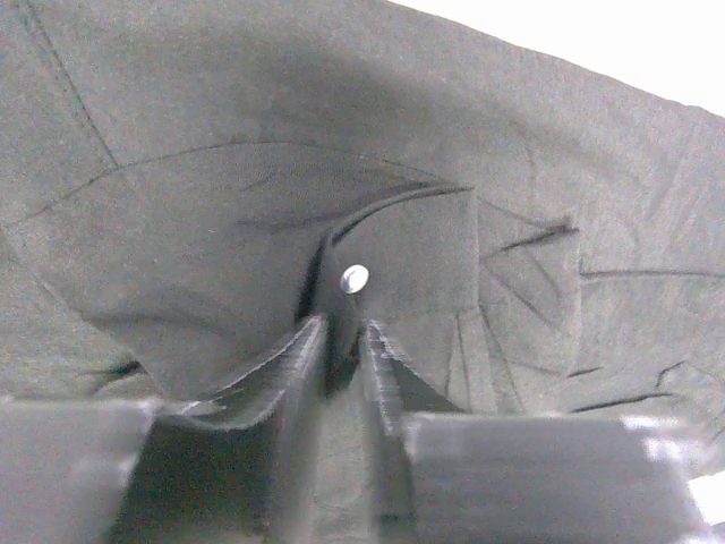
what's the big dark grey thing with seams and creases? it's a piece of clothing, and it looks like a shirt.
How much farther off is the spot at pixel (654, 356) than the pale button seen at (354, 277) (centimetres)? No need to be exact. 11 cm.
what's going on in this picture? a robot gripper is over a rumpled dark grey garment with a small white button, lying on a white surface.
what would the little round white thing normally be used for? it's normally used to fasten parts of a garment together.
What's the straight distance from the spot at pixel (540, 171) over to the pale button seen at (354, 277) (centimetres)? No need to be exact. 10 cm.
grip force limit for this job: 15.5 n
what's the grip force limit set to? the grip force limit is 15.5 n.
